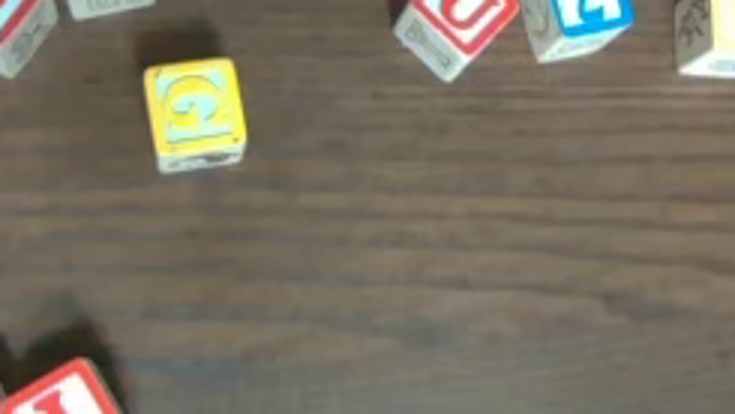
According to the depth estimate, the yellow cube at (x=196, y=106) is 323 mm from the camera.
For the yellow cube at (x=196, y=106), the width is 30 mm.
